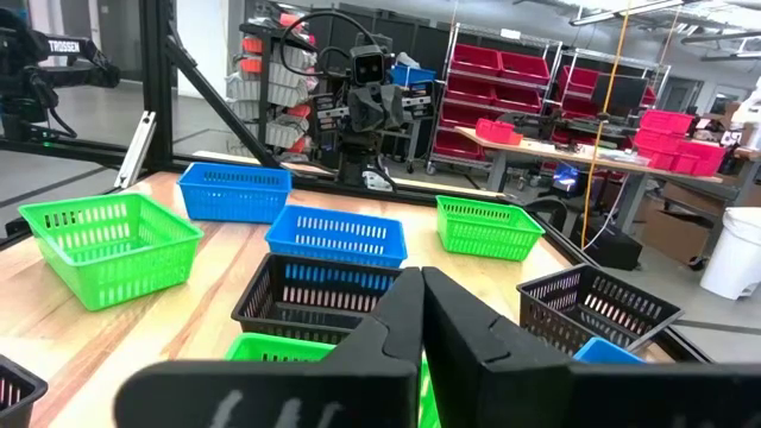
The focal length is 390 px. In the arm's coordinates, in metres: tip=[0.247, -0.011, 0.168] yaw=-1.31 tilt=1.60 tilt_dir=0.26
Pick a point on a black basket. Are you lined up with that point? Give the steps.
Black basket: at (579, 304)
Spot straight below the gripper: below the picture
Gap right in the picture: about 0.263 m
Gap up in the picture: about 0.308 m
Picture right, in the arm's axes = (cos(yaw), sin(yaw)) = (cos(-1.31), sin(-1.31)) = (0.258, -0.966)
Picture up, in the arm's axes = (-sin(yaw), cos(yaw)) = (0.966, 0.258)
Move = gap right * picture right + gap up * picture up = 0.263 * (0.258, -0.966) + 0.308 * (0.966, 0.258) = (0.365, -0.175) m
Target = tip + move = (0.247, -0.011) + (0.365, -0.175) = (0.612, -0.186) m
Length of the move = sqrt(0.365^2 + (-0.175)^2) = 0.405 m
Lined up (within 0.02 m)? 0.405 >= 0.02, so no
